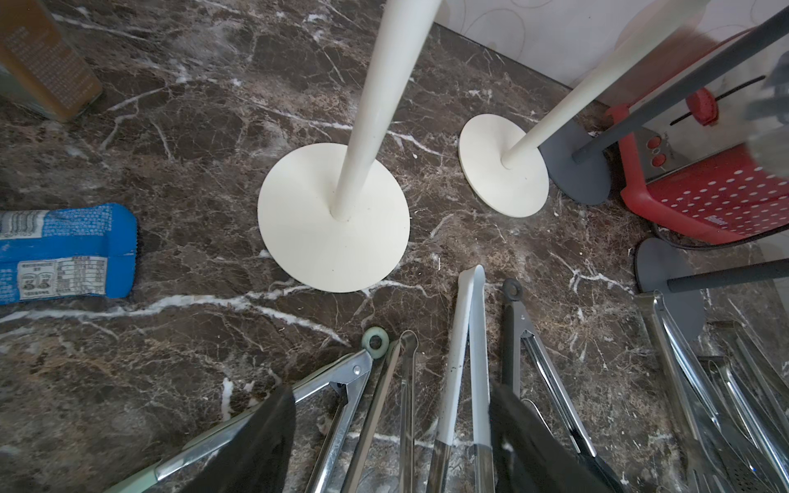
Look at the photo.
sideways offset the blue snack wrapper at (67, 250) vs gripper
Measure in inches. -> Left by 8.1 in
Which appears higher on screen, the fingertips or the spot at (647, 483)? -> The fingertips
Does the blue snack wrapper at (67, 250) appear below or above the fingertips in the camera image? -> Above
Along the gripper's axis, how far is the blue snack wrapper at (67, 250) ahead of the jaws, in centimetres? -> 9.3 cm
